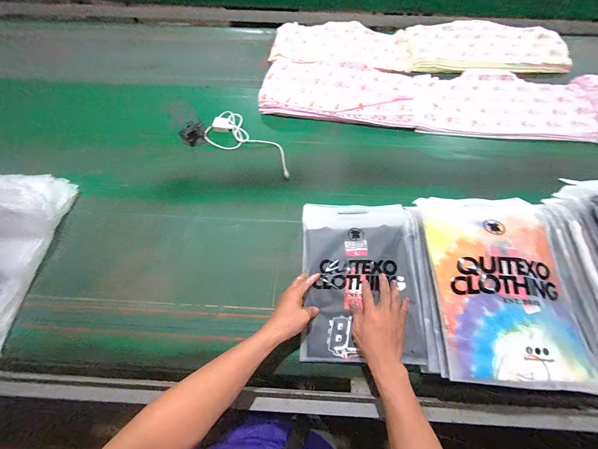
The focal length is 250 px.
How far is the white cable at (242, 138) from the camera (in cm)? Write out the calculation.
Edge pixels: (203, 134), (289, 173)
Real span: about 28.3 cm
Apparent span = sqrt((289 - 203)^2 + (173 - 134)^2) = 94 px
Depth = focal length * real span / apparent span = 250 * 28.3 / 94 = 75.3 cm
